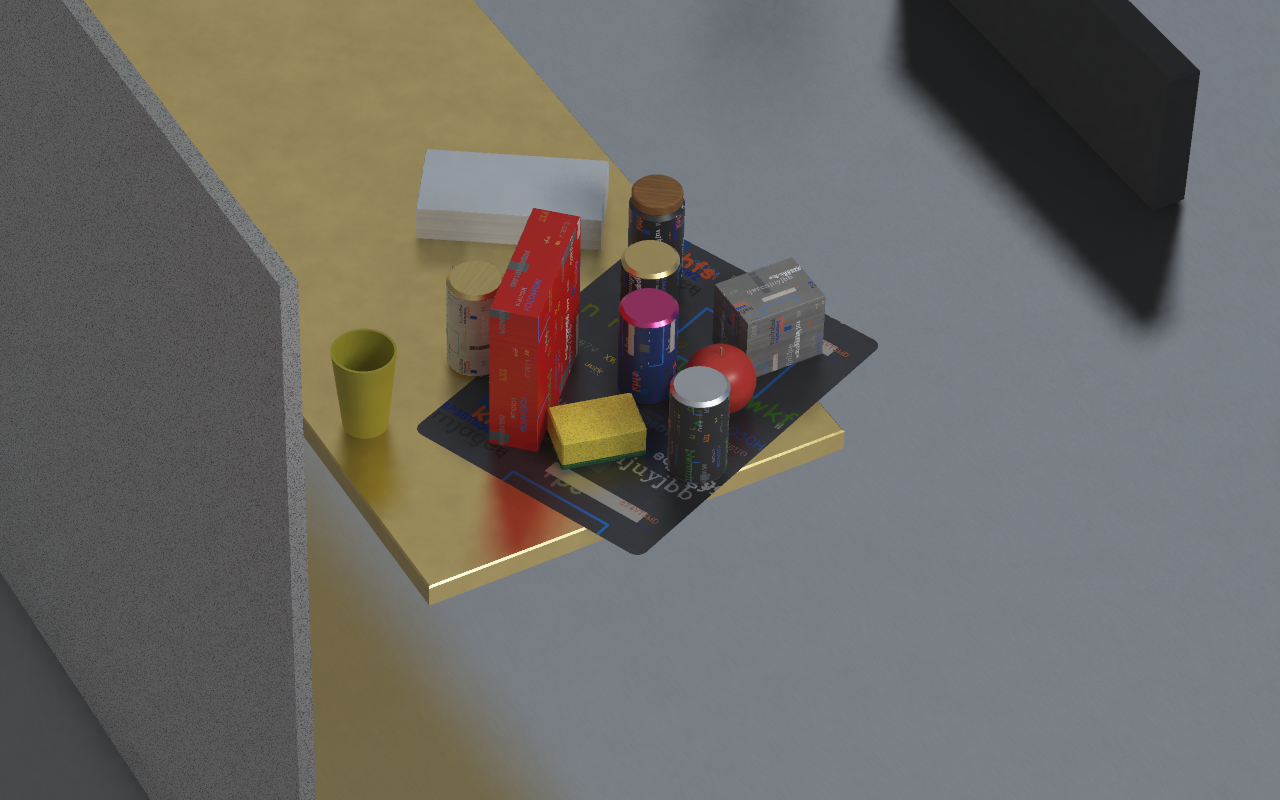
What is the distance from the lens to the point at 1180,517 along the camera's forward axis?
20.822 feet

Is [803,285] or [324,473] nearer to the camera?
[803,285]

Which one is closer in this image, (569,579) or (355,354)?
(355,354)

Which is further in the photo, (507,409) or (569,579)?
(569,579)

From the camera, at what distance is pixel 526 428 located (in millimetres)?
5452

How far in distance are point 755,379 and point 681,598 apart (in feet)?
2.532

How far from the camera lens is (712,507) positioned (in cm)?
634.2

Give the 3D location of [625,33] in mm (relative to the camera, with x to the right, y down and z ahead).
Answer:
(-21, -521, 7051)

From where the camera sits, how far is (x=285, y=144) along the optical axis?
19.199ft

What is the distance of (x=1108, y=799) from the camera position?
5.984 metres

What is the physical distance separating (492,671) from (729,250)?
85.4cm

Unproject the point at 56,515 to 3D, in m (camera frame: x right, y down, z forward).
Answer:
(-0.696, 0.138, 5.909)

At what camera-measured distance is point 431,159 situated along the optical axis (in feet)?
18.914

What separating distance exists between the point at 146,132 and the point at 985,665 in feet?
4.977

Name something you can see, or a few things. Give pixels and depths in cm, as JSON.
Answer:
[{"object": "box", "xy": [507, 195], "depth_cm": 572.1}]

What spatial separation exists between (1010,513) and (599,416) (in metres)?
1.035

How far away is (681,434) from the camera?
5.393m

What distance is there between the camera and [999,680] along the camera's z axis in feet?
20.101
